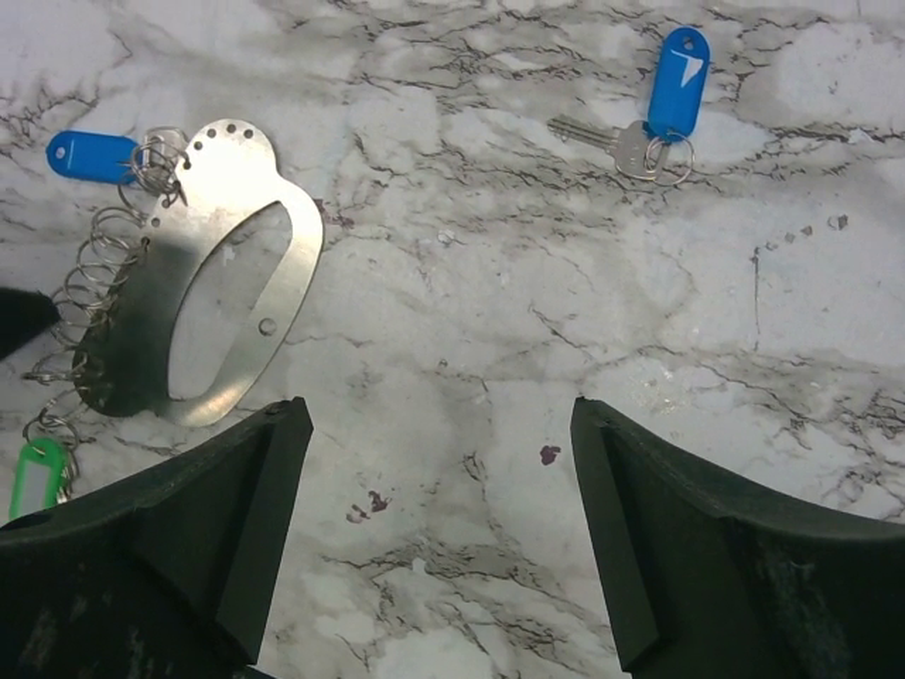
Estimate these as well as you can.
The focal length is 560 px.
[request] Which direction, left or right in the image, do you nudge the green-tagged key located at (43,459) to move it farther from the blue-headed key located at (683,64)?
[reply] left
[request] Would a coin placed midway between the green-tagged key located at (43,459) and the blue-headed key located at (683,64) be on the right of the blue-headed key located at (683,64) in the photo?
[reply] no
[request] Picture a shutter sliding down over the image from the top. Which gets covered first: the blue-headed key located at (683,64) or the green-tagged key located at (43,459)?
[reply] the blue-headed key
